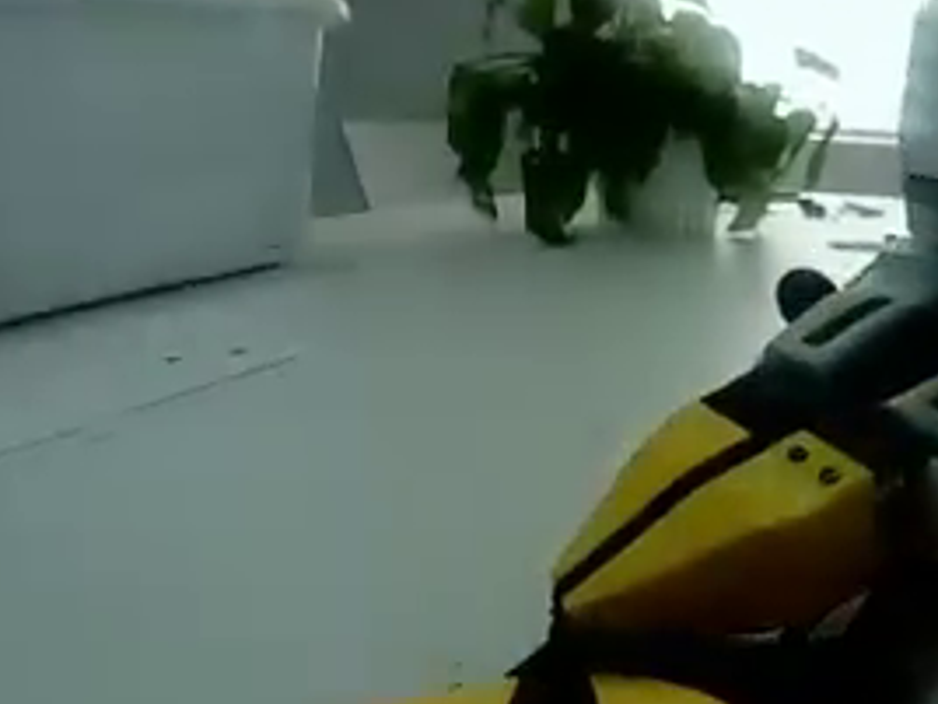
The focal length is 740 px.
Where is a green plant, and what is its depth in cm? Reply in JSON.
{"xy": [628, 68], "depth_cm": 70.1}
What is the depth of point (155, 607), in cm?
14.4
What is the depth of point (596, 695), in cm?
9.6
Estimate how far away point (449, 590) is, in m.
0.162
